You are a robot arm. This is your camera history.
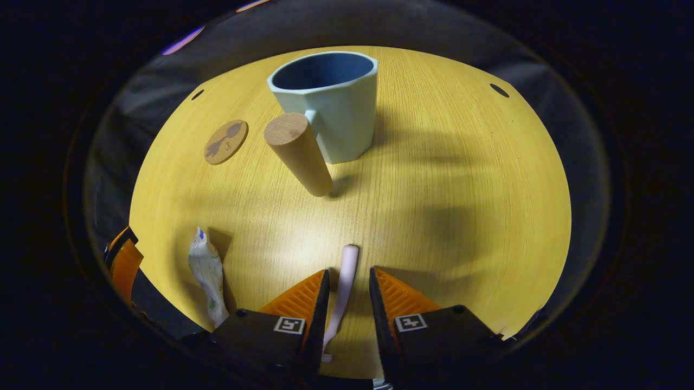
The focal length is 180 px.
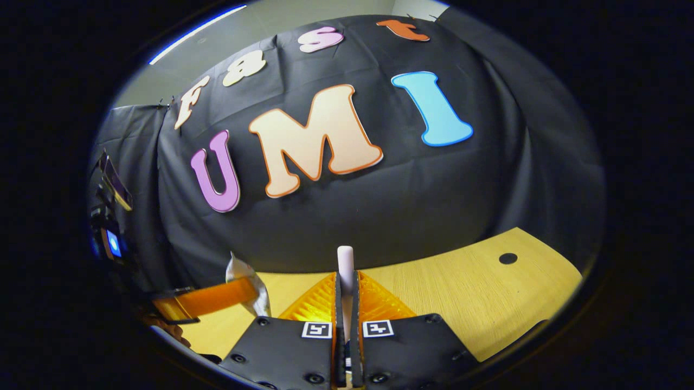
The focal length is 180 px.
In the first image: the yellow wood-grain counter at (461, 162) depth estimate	0.16 m.
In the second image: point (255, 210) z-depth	0.53 m.
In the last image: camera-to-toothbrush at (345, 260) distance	0.14 m.
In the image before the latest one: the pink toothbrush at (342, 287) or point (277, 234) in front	The pink toothbrush at (342, 287).
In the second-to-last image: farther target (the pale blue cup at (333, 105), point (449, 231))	Point (449, 231).
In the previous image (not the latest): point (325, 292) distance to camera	0.11 m.
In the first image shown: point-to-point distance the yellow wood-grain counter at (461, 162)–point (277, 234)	0.21 m.
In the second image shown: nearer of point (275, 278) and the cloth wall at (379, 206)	The cloth wall at (379, 206).
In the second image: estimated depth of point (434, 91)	0.37 m.
